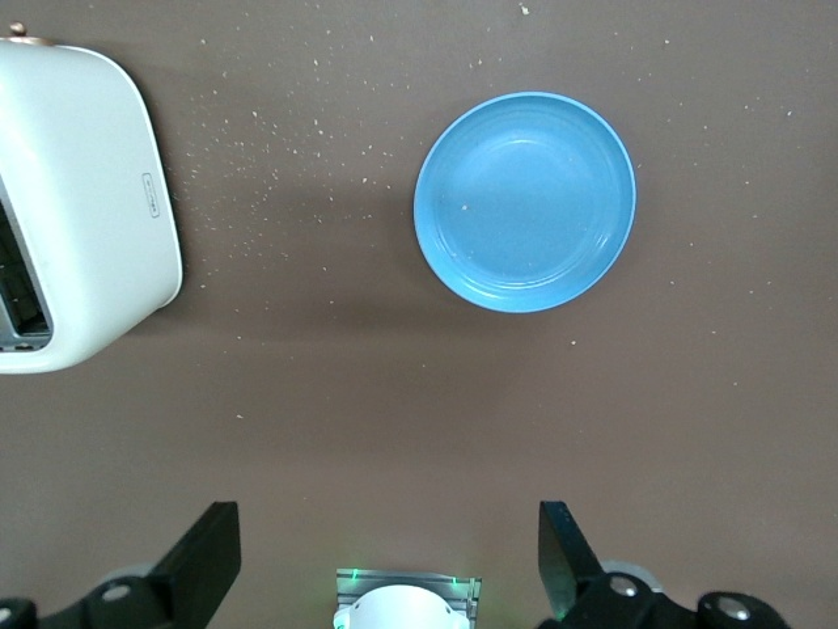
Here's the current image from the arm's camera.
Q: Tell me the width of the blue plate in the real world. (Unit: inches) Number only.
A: 7.8
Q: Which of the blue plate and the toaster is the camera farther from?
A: blue plate
